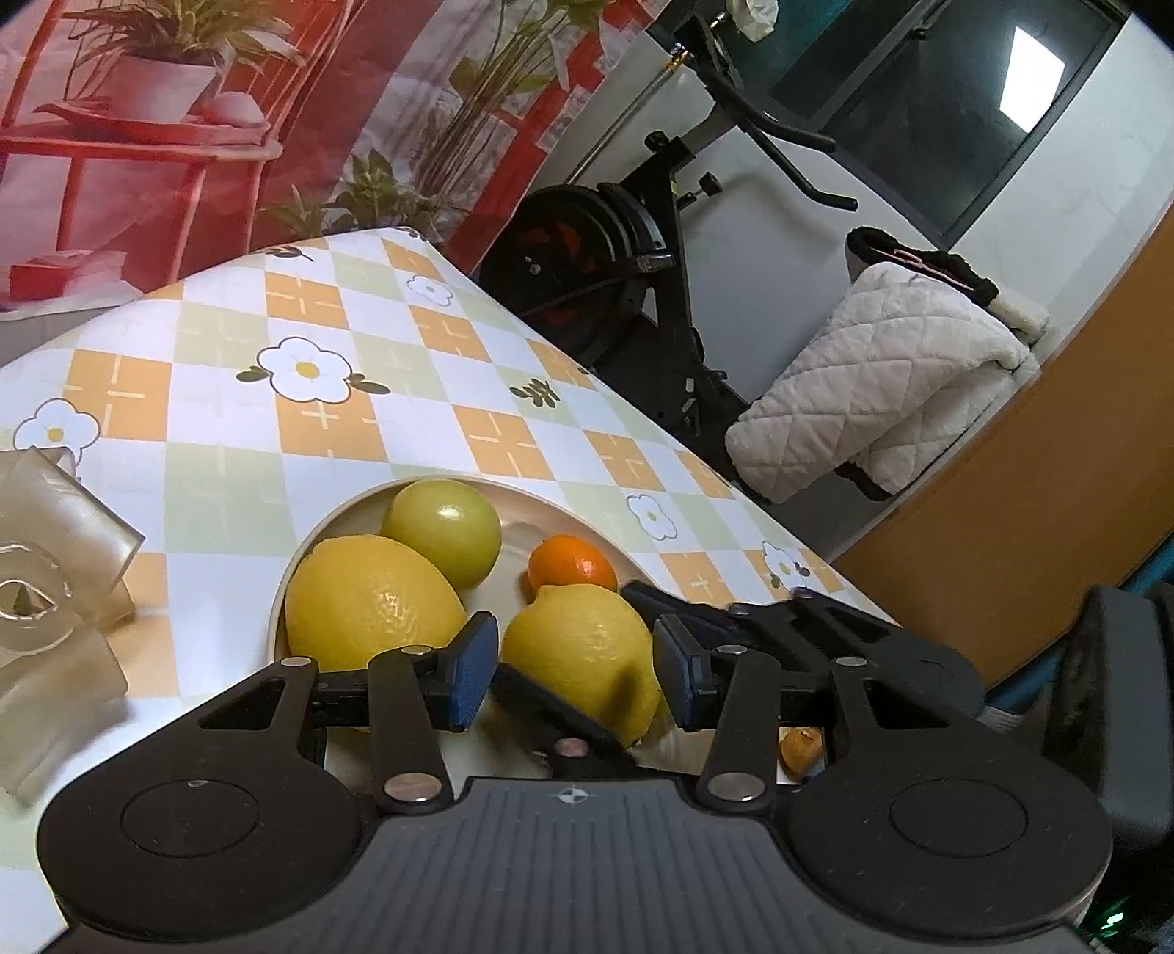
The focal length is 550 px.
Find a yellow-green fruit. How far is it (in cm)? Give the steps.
Pixel: (445, 528)
Endpoints: (399, 491), (495, 562)
Span in pixels = √((495 − 399)² + (562 − 491)²) = 119 px
Actual span ≈ 4.5 cm
Depth = focal length × actual span / span in pixels = 550 × 4.5 / 119 = 20.8 cm
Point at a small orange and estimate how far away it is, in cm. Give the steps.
Pixel: (572, 569)
Endpoints: (523, 572), (608, 559)
Span in pixels = √((608 − 523)² + (572 − 559)²) = 86 px
Actual span ≈ 3.8 cm
Depth = focal length × actual span / span in pixels = 550 × 3.8 / 86 = 24.3 cm
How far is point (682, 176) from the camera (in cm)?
104.8
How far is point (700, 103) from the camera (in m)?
1.19
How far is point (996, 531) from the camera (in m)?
0.57
